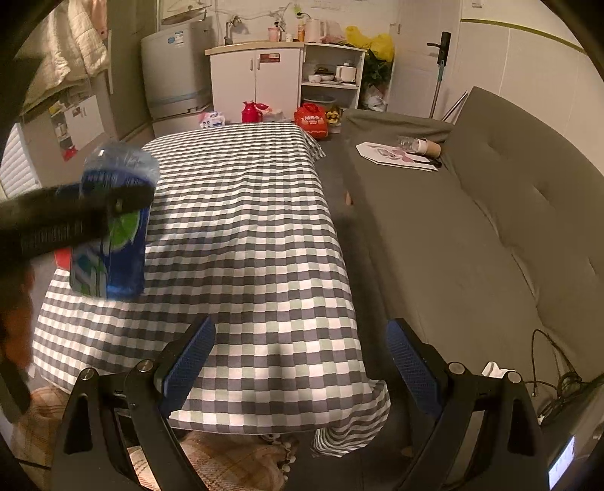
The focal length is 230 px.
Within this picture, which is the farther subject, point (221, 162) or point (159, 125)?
point (159, 125)

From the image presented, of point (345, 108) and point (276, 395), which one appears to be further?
point (345, 108)

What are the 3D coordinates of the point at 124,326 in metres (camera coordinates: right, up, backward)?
(-0.167, -0.068, -0.165)

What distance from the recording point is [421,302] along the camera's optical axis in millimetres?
444

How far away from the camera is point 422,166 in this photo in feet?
2.711

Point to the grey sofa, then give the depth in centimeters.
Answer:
[472,246], 55.6 centimeters

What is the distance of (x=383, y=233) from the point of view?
0.589 metres

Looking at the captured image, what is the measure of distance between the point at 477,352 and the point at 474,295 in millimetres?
153

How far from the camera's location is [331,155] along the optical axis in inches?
58.76

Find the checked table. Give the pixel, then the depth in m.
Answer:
[245,227], 0.250 m

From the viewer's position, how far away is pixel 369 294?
2.421 feet

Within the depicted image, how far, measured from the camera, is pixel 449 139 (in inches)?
32.58

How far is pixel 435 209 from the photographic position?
0.655 meters

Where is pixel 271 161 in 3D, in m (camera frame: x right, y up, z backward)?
(-0.051, 0.152, -0.359)

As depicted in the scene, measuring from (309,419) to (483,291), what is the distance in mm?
554

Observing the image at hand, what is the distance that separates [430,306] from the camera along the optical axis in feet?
1.430

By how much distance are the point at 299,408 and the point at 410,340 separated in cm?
10.2

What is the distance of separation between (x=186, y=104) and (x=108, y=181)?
187.9 centimetres

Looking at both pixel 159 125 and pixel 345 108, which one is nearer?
pixel 159 125
